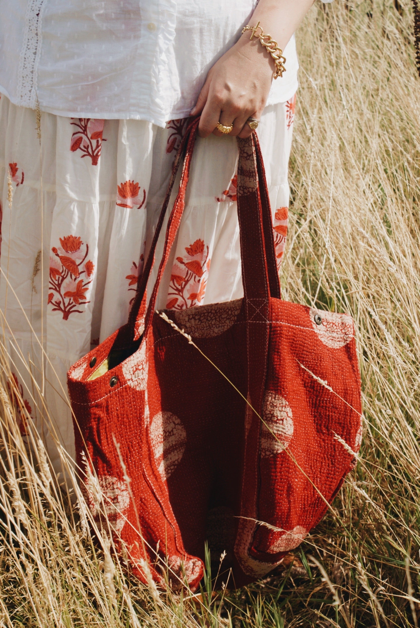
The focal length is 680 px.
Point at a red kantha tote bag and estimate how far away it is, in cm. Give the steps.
Location: (219, 409)
Opposite edges: (194, 584), (257, 139)
Apparent size = √((257 − 194)² + (584 − 139)²) = 449 px
Physical size ≈ 59.4 cm
Depth = focal length × physical size / apparent size = 680 × 59.4 / 449 = 90.0 cm
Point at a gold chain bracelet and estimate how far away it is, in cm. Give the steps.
Location: (269, 48)
Opposite edges: (248, 24), (285, 71)
Apparent size = √((285 − 248)² + (71 − 24)²) = 60 px
Physical size ≈ 7.0 cm
Depth = focal length × physical size / apparent size = 680 × 7.0 / 60 = 79.3 cm
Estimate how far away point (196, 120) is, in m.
0.816
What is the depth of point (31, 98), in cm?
80.5
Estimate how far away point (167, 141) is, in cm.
84.6
